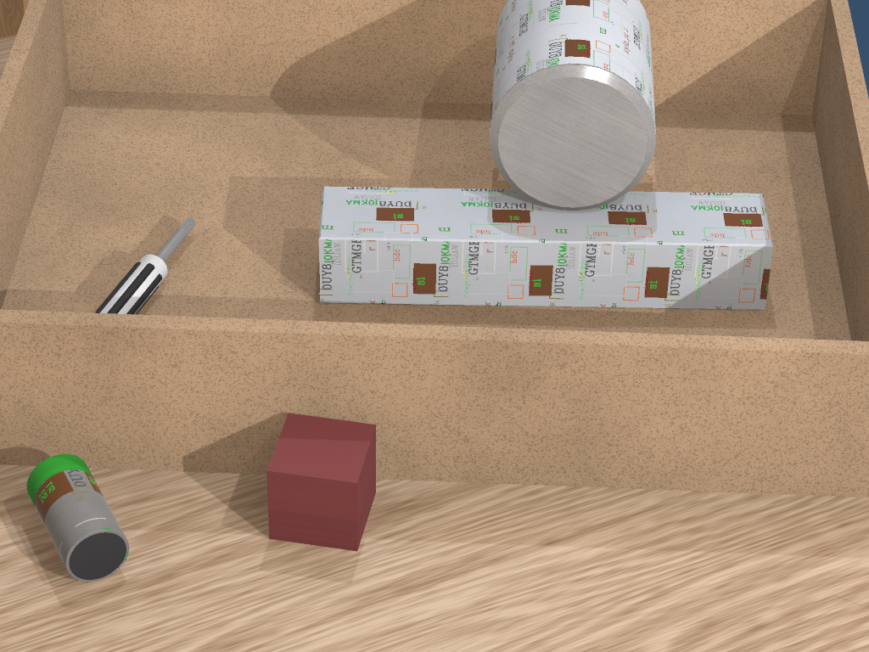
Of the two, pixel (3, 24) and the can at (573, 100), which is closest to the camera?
the can at (573, 100)
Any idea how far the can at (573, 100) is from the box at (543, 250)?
6.9 cm
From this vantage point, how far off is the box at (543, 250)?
102.0 cm
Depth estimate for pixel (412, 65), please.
116.5 cm
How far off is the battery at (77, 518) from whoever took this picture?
88.8 cm
